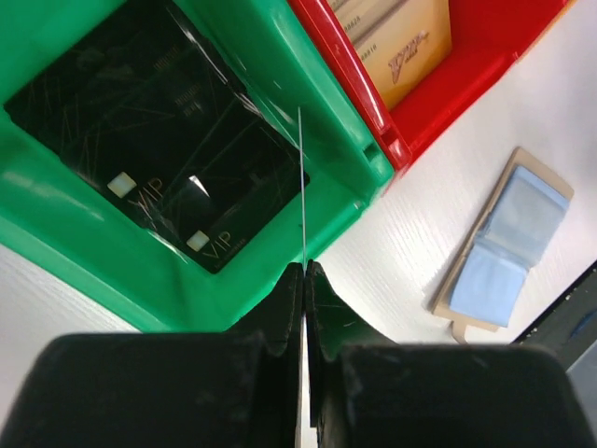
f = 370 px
### Is pixel (255, 63) further away from the camera than pixel (197, 231)? Yes or no?
no

### What's the distance between pixel (543, 316) and pixel (255, 63) (centimetres)? Reply in plain English.
Pixel (543, 316) and pixel (255, 63) are 43 cm apart.

### How far does the camera sit from pixel (127, 119) (centimetres)? Reply in plain English.
The distance from the camera to pixel (127, 119) is 17 cm.

### Guess how far pixel (101, 175) is from the lens. Answer in centimetres. Reply in plain English.
The picture puts pixel (101, 175) at a depth of 18 cm.

### Pick the farther one: pixel (86, 63) or pixel (543, 316). Reply in plain English.
Seen from the camera, of pixel (86, 63) and pixel (543, 316) the further one is pixel (543, 316).

